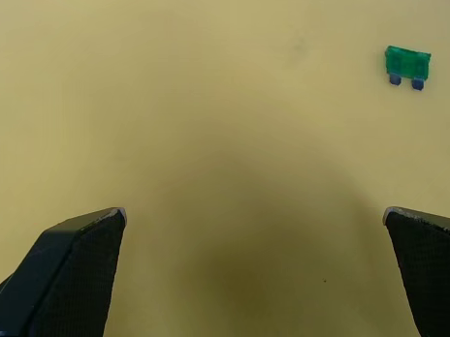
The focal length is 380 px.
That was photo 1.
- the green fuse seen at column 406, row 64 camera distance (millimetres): 161
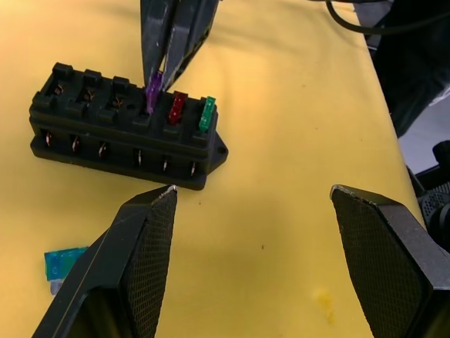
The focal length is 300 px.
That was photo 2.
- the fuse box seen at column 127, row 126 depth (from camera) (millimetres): 153
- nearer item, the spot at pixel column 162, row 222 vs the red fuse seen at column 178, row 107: spot at pixel column 162, row 222
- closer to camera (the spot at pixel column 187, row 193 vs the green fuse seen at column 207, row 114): green fuse seen at column 207, row 114
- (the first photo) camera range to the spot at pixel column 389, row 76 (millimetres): 154
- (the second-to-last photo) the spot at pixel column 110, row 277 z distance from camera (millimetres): 90
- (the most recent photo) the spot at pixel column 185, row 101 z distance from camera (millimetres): 163
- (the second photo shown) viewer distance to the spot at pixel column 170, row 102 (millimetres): 161
